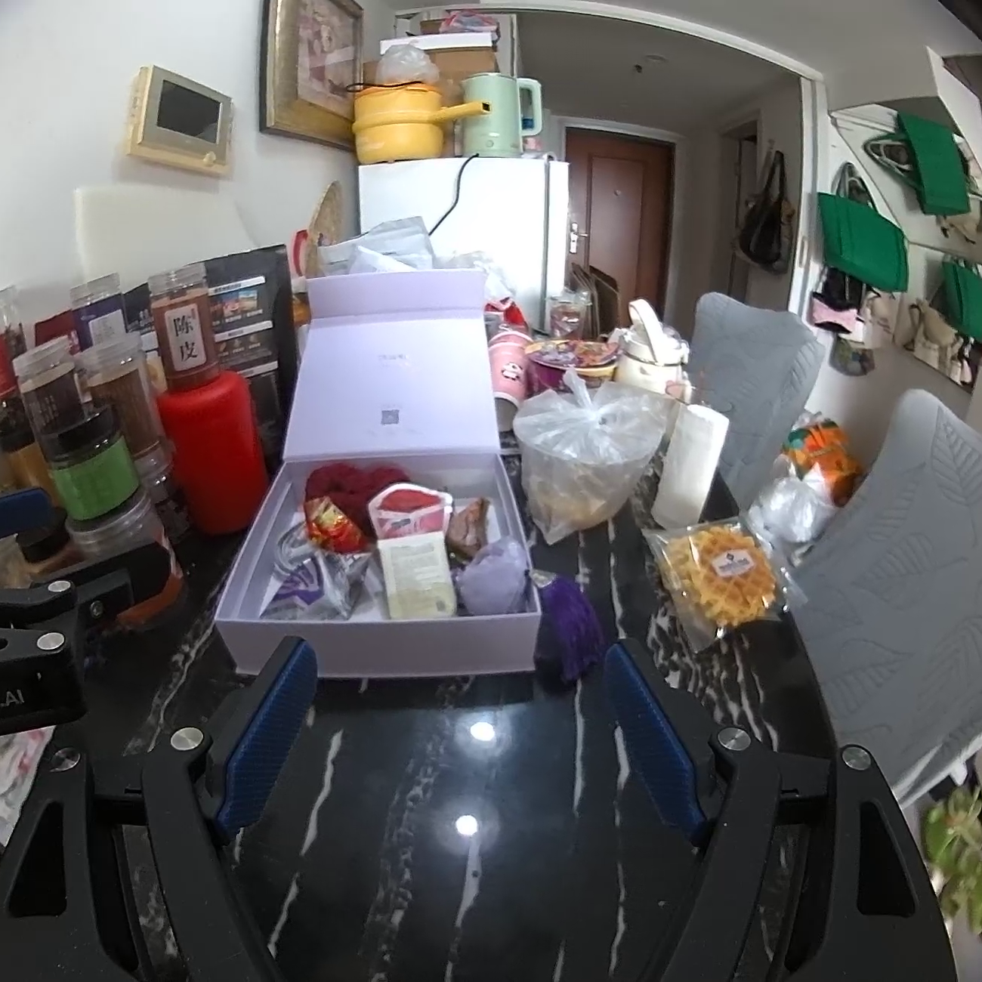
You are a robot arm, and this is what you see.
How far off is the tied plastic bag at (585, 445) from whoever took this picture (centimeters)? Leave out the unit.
40.1
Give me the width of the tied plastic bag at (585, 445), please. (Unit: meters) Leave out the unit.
0.118
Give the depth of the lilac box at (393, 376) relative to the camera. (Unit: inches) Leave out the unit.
19.7
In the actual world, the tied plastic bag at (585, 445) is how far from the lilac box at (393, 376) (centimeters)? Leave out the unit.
23.2
